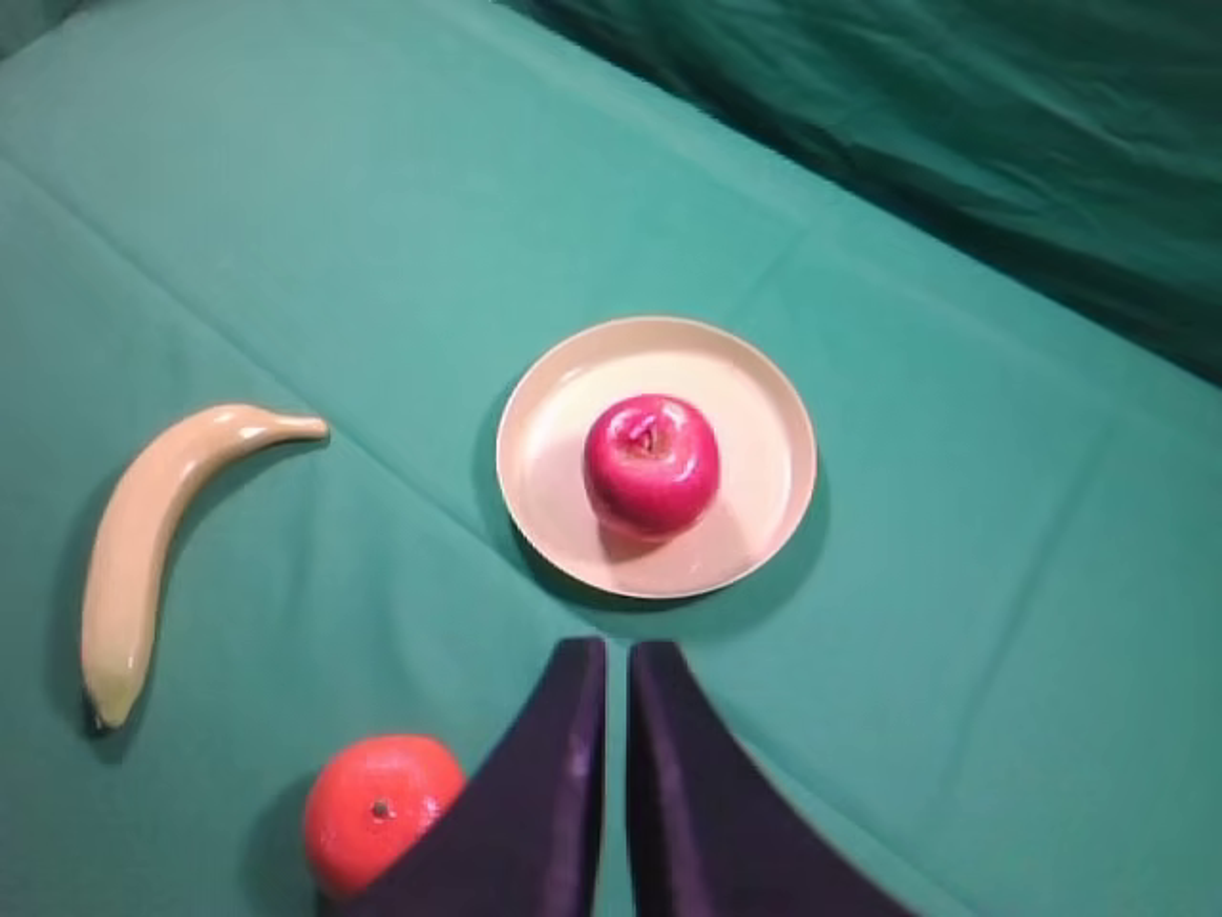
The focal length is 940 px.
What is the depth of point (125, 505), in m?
0.515
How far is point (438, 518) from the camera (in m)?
0.545
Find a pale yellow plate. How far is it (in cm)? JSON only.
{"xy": [764, 411], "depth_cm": 56.9}
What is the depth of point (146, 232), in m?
0.659
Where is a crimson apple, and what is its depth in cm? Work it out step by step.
Position in the image: (655, 463)
Opposite edges: (643, 395), (661, 537)
Size in the image = √((661 - 643)² + (537 - 395)²) = 143 px
True size ≈ 7.6 cm
Depth = focal length × true size / size in the image = 940 × 7.6 / 143 = 50.0 cm
